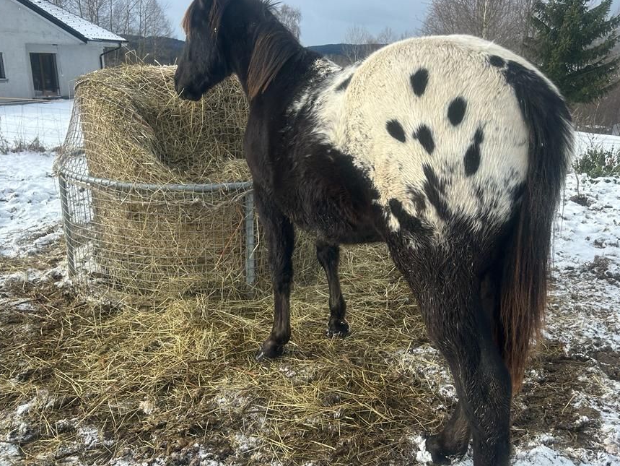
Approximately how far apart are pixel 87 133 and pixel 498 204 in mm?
3587

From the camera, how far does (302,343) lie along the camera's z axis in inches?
121

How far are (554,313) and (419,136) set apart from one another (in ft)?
8.23

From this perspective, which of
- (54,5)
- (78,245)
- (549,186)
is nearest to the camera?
(549,186)

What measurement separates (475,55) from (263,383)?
6.78 ft

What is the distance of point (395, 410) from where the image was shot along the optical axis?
2441mm

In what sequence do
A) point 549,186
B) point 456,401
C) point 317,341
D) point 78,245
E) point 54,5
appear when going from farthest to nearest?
point 54,5 > point 78,245 > point 317,341 > point 456,401 > point 549,186

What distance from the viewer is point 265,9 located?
2.70 m

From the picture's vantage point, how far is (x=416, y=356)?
2.90 m

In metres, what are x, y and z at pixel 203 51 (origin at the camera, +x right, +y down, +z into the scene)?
(-0.67, -1.14, 2.75)

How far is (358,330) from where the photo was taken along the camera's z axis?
325cm

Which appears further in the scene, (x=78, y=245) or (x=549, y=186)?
(x=78, y=245)

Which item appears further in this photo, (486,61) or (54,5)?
(54,5)

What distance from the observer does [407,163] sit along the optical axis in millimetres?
1655

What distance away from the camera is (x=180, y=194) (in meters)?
3.34

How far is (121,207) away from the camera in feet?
11.6

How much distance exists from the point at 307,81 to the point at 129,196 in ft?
5.88

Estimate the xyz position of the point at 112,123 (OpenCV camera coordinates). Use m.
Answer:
(-1.60, -0.89, 3.57)

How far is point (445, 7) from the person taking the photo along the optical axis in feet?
76.0

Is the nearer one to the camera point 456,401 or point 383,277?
point 456,401

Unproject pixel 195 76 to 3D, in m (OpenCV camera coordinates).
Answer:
(-0.75, -1.03, 2.86)

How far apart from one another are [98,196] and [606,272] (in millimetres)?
4507

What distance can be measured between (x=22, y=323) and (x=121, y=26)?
43.2 metres
